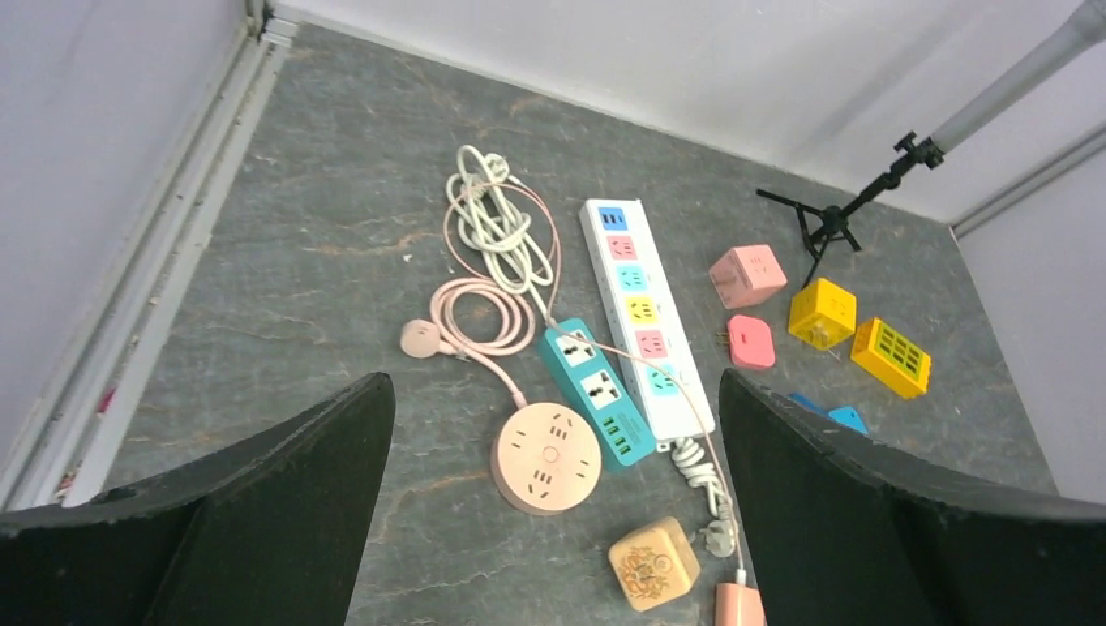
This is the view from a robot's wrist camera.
Question: Which item is narrower across in real life, the white socket strip or the pink cube plug at pixel 750,333?
Answer: pink cube plug

Question: The pink cube plug at pixel 750,333 doesn't move, so does the tan cube plug at pixel 655,561 have to travel farther from the camera or closer to the camera to get to it?
Answer: farther

Question: Looking at the gripper camera image, is the yellow cube at pixel 823,305 narrower than 4 centimetres? Answer yes or no.
Answer: No.

Question: Does moving the pink adapter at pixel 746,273 to where the tan cube plug at pixel 655,561 is mean moving it farther from the camera or closer to the camera?
Answer: closer

Question: To get to the tan cube plug at pixel 655,561, must the yellow cube at pixel 823,305 move right or left in the picture?
Answer: left

